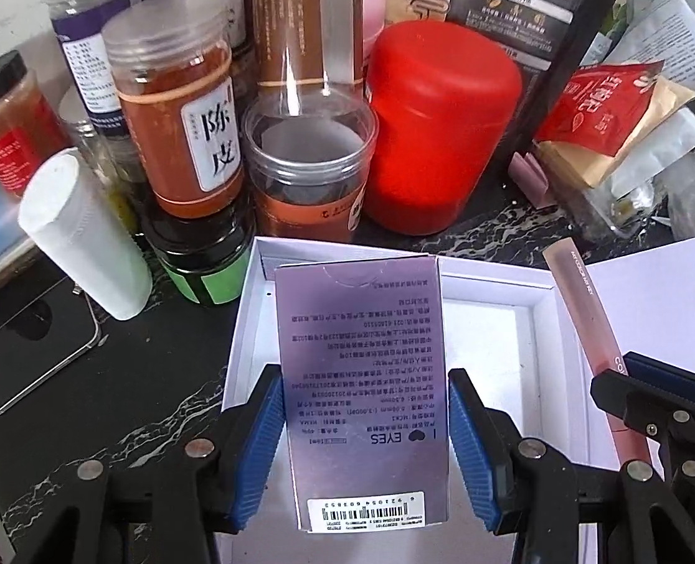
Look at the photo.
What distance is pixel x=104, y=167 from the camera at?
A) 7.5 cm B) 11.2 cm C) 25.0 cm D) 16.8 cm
C
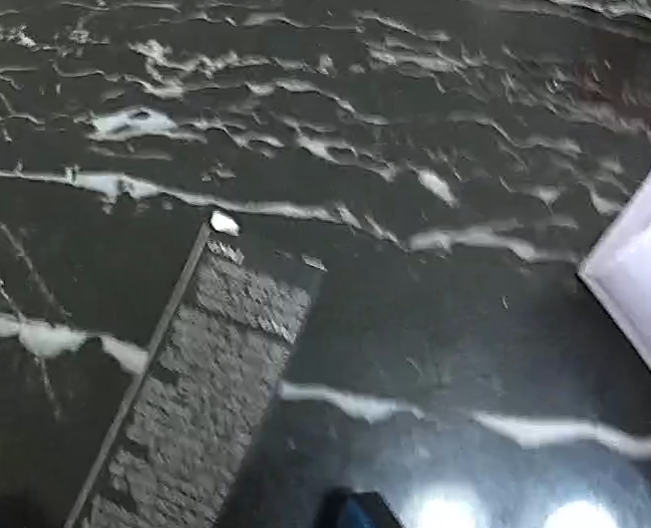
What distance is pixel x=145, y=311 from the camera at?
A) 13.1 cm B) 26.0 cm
A
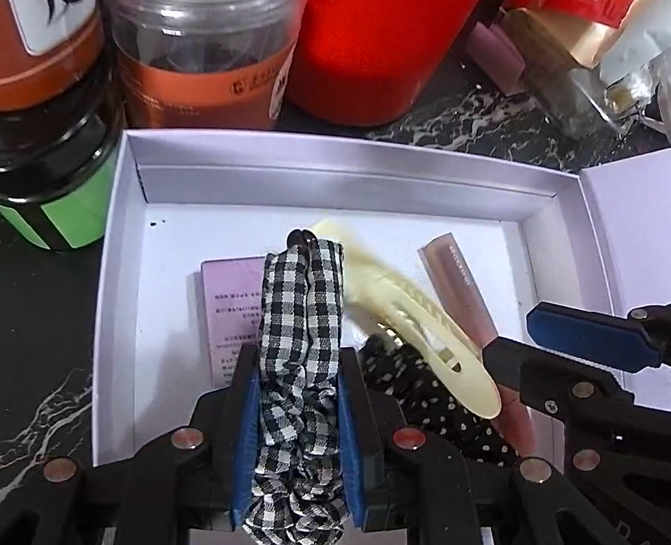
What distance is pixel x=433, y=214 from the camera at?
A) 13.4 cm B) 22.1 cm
B
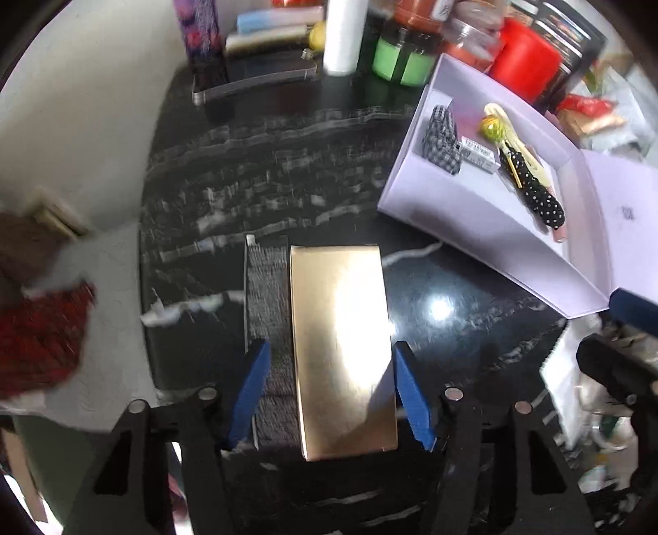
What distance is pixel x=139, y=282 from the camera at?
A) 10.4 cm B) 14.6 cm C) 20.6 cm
B
